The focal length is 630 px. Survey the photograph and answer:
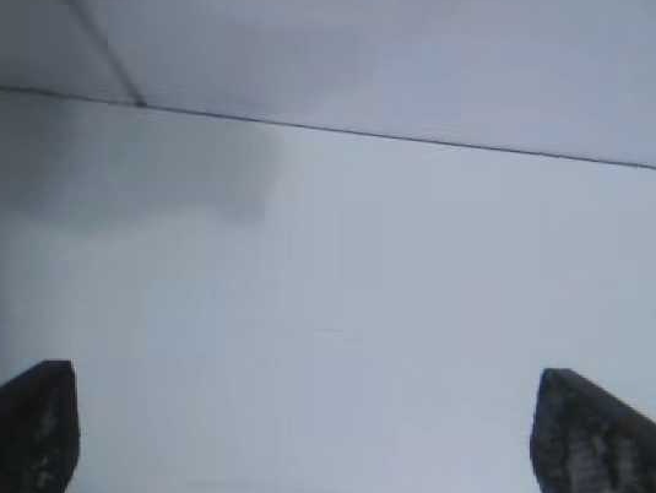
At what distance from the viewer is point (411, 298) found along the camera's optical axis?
34.6cm

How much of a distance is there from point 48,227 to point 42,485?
24.2 centimetres

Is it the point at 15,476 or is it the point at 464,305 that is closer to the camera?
the point at 15,476

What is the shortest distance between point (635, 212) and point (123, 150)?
0.952ft

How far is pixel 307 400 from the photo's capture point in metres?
0.33

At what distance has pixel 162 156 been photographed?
1.122 ft

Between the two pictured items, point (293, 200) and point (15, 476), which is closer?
point (15, 476)

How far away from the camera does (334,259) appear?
0.34 m

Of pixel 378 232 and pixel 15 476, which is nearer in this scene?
pixel 15 476

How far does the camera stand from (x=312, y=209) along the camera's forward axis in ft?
1.14

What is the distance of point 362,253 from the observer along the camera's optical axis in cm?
34.7

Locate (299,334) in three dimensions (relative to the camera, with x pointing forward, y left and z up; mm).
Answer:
(334, 15, -47)

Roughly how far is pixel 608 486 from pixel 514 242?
27.1cm

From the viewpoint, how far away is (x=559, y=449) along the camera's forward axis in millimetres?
113

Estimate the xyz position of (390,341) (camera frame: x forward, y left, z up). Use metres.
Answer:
(0.339, -0.034, -0.051)

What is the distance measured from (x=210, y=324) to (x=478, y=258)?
152 mm

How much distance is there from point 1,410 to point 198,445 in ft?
0.75

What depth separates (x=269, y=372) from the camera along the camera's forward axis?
32.8 centimetres

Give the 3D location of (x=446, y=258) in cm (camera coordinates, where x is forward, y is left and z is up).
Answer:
(35.3, -6.6, -0.7)

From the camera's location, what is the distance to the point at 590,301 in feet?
1.17

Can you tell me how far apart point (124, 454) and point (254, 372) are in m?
0.07
